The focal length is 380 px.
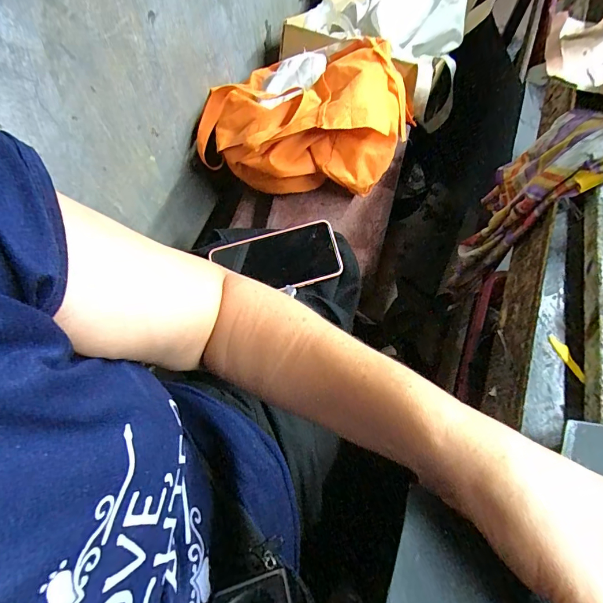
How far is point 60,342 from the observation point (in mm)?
178

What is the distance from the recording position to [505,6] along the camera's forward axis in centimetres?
157.3

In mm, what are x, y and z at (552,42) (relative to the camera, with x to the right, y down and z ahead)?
(281, -290, 428)

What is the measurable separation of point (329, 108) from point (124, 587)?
0.492 meters

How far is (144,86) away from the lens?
0.489 m

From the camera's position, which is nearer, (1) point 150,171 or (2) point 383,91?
(2) point 383,91

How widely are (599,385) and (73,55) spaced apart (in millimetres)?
550

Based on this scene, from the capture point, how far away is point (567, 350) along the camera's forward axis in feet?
0.988

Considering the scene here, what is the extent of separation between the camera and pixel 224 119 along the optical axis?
56.7cm

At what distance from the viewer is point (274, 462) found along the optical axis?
0.382m

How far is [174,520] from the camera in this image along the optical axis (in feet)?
0.725

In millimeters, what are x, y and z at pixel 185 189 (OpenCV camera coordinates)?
(-194, -188, 639)

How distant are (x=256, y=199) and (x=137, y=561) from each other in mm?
525

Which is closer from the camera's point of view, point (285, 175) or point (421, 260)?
point (285, 175)

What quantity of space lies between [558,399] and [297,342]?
20.6 centimetres

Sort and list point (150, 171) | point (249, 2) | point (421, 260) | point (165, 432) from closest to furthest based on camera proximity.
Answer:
1. point (165, 432)
2. point (150, 171)
3. point (249, 2)
4. point (421, 260)

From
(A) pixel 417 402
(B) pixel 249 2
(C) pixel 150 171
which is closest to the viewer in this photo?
(A) pixel 417 402

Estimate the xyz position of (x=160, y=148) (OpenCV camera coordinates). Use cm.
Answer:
(-20.2, -22.0, 54.8)

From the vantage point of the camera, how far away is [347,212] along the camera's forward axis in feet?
1.891

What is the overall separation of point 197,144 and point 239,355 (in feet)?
1.449

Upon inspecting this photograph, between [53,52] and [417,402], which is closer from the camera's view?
[417,402]

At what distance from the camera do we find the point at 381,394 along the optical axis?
7.96 inches

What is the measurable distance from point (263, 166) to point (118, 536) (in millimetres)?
442
